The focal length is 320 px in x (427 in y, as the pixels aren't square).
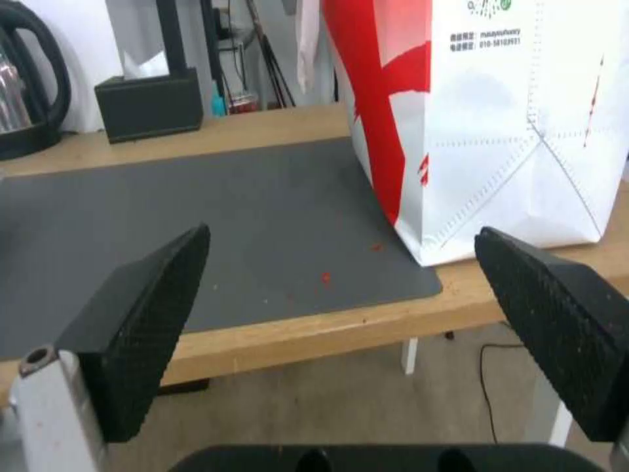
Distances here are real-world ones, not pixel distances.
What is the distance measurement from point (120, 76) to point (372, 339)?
0.817 meters

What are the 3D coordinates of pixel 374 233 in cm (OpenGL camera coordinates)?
(7.0, 0.3, -37.7)

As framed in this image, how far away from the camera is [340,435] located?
107.5 cm

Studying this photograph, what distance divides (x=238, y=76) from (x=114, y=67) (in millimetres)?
1188

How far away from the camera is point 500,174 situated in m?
0.292

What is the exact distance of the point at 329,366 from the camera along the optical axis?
1.294m

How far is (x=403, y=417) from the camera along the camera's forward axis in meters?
1.130

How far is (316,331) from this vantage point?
0.276 metres

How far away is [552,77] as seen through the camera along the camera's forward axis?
26.5 cm

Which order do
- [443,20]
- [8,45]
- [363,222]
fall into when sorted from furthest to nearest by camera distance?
1. [8,45]
2. [363,222]
3. [443,20]

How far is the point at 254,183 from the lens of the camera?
0.505 metres

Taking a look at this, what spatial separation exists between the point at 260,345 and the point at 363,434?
941mm

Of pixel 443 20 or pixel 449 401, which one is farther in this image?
pixel 449 401

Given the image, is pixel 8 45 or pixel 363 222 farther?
pixel 8 45

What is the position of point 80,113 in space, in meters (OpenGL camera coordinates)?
(-0.600, 0.238, -0.800)

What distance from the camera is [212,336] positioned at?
0.281 m

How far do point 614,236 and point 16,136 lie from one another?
3.399ft

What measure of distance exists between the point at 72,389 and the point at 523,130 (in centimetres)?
33.2

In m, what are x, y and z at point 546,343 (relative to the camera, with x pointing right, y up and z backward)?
(0.065, -0.022, -0.088)

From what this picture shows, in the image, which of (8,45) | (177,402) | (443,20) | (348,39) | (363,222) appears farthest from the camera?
(177,402)

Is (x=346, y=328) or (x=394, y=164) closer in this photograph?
(x=346, y=328)

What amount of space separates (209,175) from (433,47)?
396 millimetres

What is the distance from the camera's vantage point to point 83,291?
1.049ft
